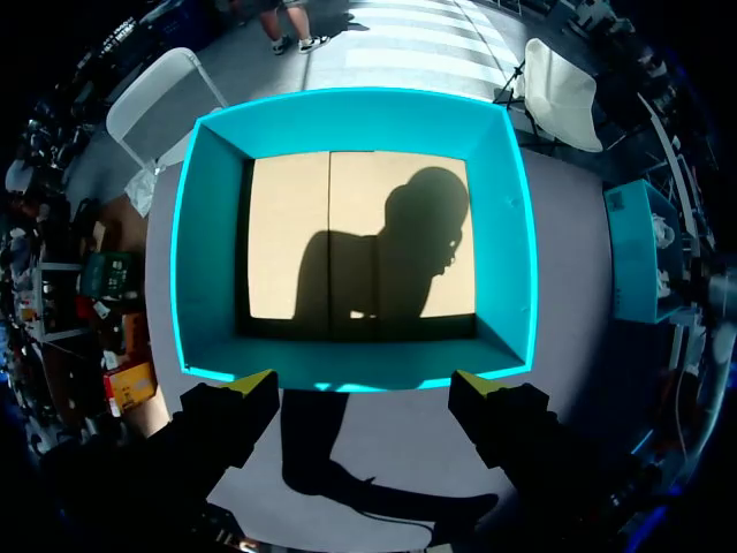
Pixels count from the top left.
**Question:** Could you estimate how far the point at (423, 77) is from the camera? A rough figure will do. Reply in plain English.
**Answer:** The range from the camera to the point at (423, 77) is 113 centimetres.

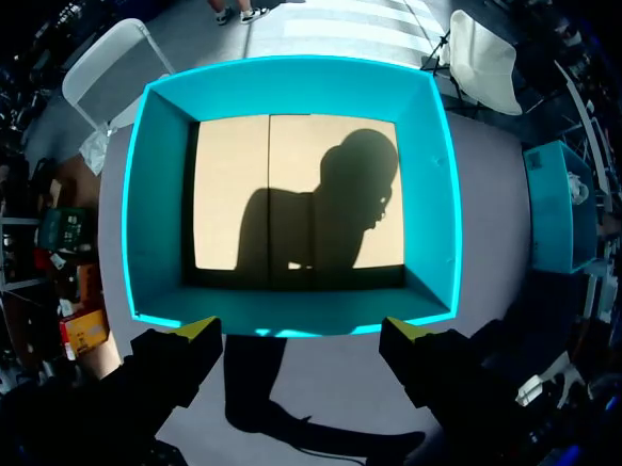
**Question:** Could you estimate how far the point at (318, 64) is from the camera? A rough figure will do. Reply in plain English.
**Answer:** The range from the camera to the point at (318, 64) is 21 centimetres.

